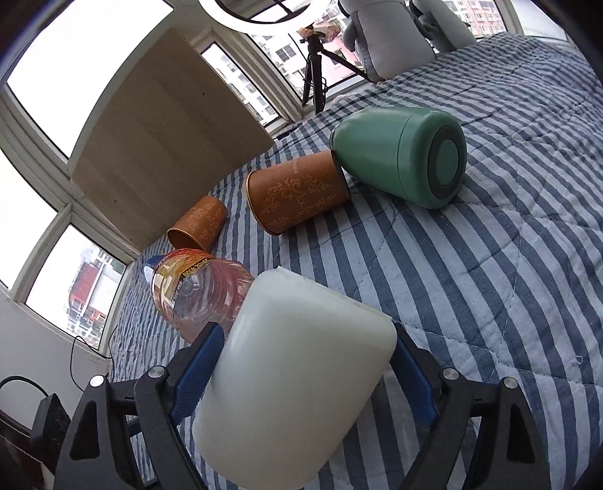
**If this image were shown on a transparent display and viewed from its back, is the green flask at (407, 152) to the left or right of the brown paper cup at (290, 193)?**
left

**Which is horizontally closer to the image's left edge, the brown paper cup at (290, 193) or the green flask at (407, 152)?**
the brown paper cup

